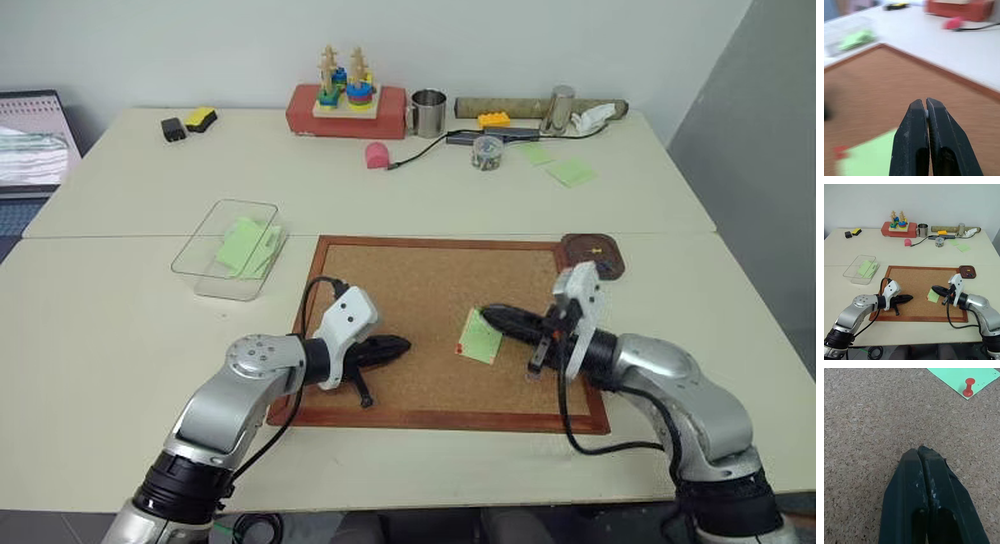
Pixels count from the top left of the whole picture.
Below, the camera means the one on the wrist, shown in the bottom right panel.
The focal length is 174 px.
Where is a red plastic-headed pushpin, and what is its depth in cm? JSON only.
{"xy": [968, 387], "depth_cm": 13.3}
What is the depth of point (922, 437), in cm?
11.3
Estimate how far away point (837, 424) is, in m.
0.113
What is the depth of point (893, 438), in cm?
11.1
